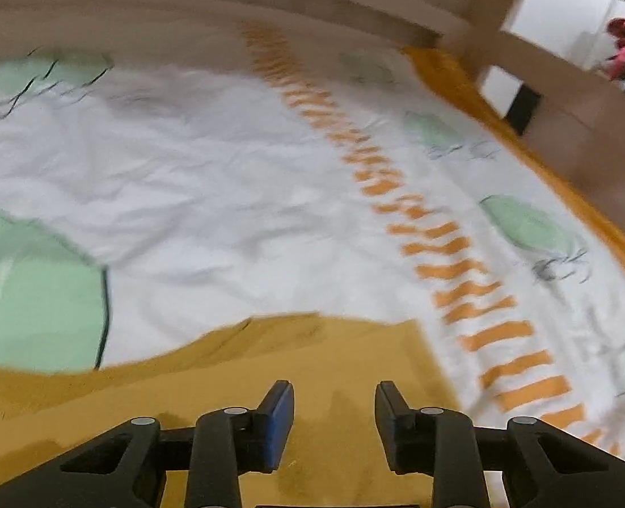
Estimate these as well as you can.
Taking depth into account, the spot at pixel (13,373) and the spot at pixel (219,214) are 0.197 m apart.
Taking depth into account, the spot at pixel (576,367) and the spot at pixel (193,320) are 0.316 m apart.
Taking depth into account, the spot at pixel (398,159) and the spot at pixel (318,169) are 0.146 m apart.
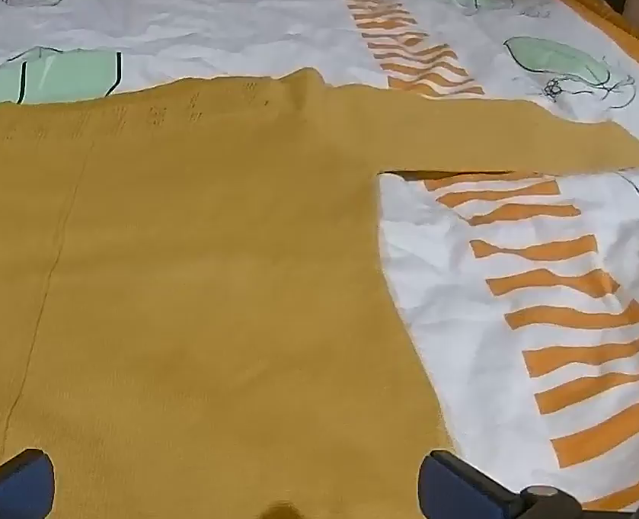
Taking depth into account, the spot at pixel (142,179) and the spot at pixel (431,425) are 0.232 m apart.
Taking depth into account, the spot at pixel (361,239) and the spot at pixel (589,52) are 0.513 m apart.
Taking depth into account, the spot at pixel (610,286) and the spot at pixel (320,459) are 0.203 m apart.
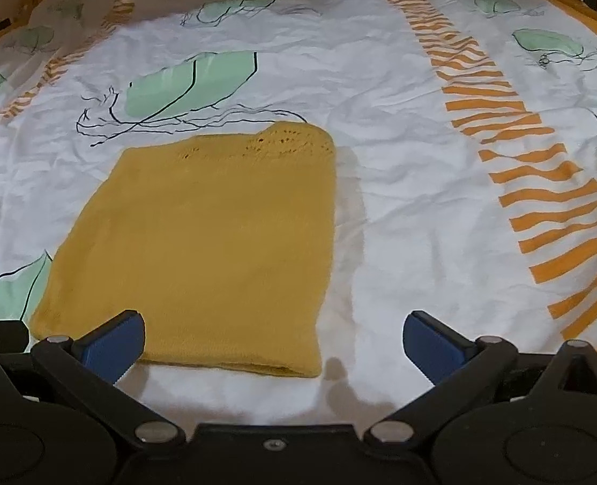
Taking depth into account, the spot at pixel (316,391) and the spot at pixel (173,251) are 0.120 m apart.
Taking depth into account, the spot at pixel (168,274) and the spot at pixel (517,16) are 0.781 m apart.
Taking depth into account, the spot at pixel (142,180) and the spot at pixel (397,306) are 0.214 m apart.
